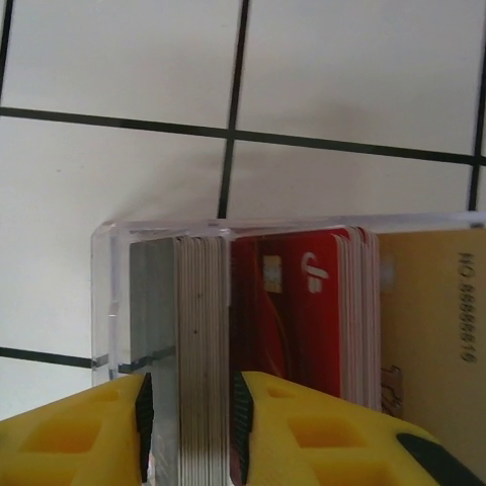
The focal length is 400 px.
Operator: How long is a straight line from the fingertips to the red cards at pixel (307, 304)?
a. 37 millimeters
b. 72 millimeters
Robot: a.
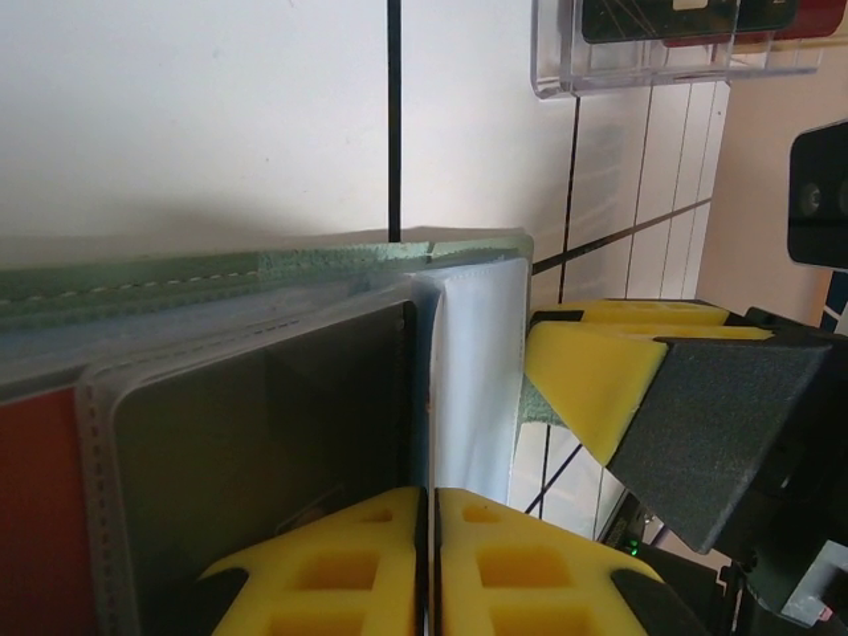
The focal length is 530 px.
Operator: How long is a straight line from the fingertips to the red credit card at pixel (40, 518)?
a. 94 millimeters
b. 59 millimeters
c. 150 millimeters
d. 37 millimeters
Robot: b.
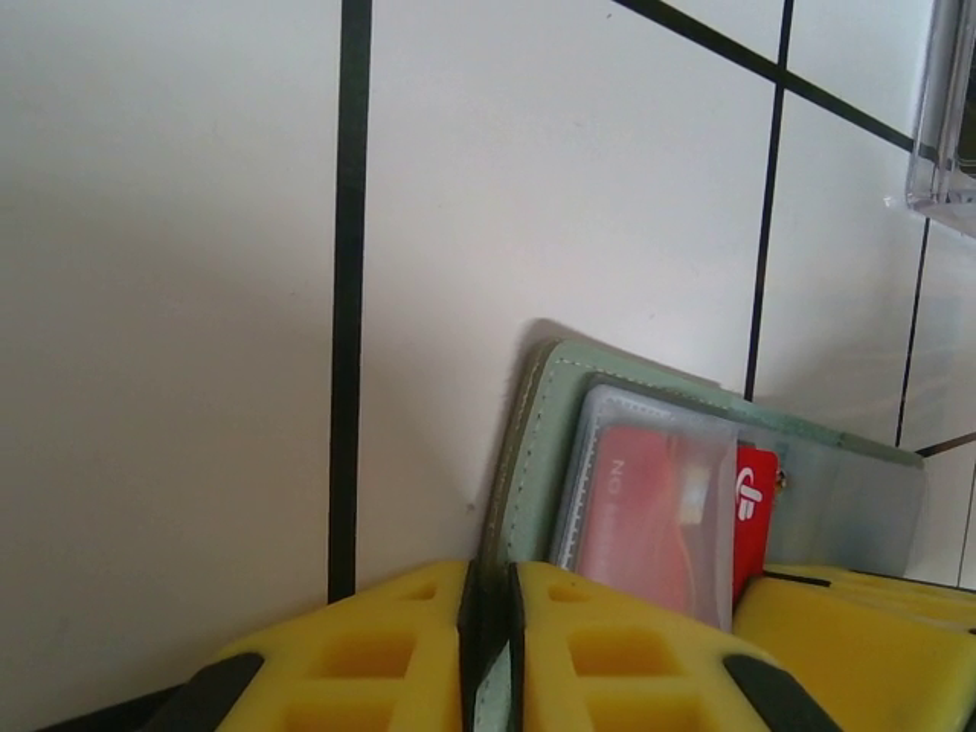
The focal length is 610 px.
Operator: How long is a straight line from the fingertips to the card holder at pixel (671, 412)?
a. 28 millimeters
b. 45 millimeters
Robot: b.
